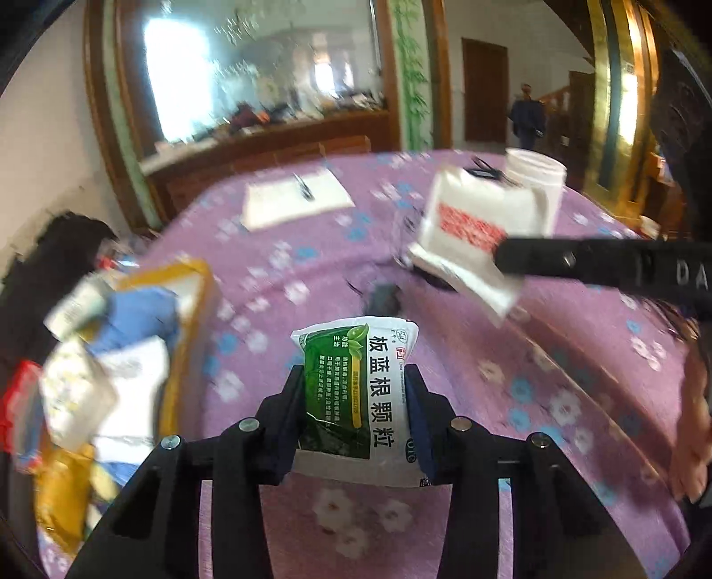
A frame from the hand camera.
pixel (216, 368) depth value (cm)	20.5
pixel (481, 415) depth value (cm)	15.5
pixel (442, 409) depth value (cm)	8.5
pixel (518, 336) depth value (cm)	19.7
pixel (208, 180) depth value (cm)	103.6
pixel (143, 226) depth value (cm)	122.6
